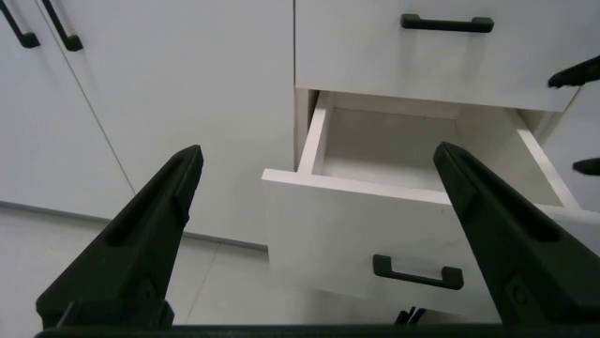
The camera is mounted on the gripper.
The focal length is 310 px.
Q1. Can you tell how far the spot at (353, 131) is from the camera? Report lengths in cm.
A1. 65.1 centimeters

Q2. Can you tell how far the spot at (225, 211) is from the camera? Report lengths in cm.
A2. 66.3 centimeters

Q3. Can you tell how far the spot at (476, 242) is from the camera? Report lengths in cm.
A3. 10.3 centimeters

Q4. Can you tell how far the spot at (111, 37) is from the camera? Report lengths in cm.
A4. 44.9 centimeters

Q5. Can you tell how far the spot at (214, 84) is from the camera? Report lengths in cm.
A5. 47.0 centimeters

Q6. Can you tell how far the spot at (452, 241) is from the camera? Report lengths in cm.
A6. 32.9 centimeters

